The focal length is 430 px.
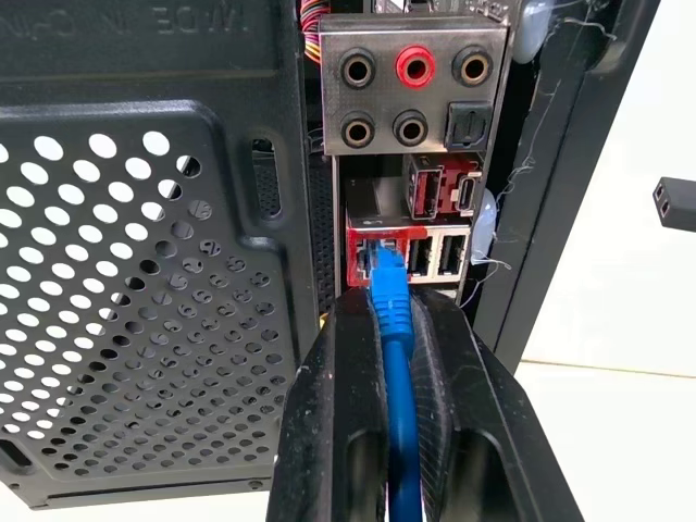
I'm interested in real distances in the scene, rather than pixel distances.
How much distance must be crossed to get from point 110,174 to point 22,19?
3.2cm

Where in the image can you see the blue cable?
(399, 436)

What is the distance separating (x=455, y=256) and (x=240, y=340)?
7.0 cm

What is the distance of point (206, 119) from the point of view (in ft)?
0.301

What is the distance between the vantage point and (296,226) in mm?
110

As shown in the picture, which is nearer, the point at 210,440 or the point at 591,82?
the point at 591,82

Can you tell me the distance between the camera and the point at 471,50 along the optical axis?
0.088 meters

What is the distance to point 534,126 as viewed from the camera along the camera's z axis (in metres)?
0.097

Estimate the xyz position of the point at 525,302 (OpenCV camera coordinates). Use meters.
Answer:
(0.055, 0.013, 0.128)

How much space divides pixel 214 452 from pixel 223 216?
4.33 inches

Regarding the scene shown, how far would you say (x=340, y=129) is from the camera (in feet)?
0.320

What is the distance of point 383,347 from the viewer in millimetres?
81

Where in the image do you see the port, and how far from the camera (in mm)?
(372,258), 110 mm

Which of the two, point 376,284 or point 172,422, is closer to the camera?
point 376,284

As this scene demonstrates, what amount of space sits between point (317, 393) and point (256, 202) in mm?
57

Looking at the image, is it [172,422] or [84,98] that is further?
[172,422]

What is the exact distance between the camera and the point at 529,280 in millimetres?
123

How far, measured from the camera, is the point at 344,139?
0.324 ft

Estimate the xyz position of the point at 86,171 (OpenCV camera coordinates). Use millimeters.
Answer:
(-58, -20, 96)
